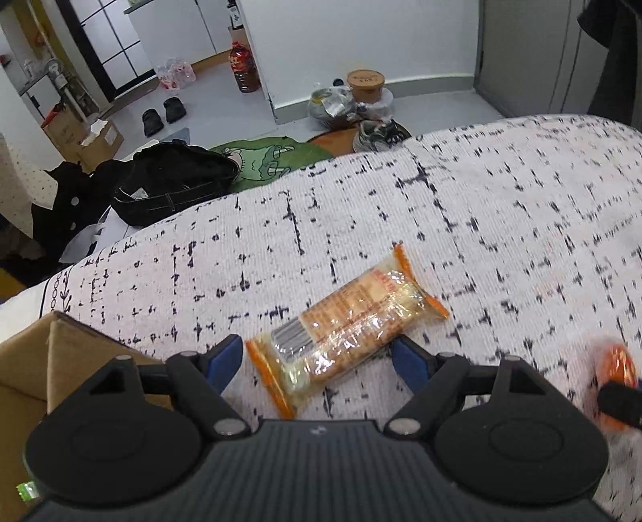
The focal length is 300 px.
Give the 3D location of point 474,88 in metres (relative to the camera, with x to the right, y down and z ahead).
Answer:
(0.719, -0.821, 1.044)

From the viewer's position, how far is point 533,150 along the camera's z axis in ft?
0.624

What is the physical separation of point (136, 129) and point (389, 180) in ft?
6.079

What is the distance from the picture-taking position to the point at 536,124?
0.693 feet

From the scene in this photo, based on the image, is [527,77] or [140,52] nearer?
[527,77]

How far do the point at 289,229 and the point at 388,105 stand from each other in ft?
3.101

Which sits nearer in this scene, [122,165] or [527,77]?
[527,77]

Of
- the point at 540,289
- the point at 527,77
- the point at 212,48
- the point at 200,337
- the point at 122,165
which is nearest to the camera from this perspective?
the point at 540,289

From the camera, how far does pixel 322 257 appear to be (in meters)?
0.191

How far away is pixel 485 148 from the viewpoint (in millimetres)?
206

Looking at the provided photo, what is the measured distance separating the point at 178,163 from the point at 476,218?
2.780 feet

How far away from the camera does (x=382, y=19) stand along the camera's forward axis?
790 millimetres

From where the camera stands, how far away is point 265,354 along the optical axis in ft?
0.484

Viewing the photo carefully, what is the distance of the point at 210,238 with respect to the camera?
0.698 ft

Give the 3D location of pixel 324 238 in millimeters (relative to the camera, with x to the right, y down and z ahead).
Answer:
(5, -19, 196)

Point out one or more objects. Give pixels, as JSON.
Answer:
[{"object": "clear orange-edged cracker pack", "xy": [349, 321]}]

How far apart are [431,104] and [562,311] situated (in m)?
1.167

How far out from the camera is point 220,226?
216 millimetres
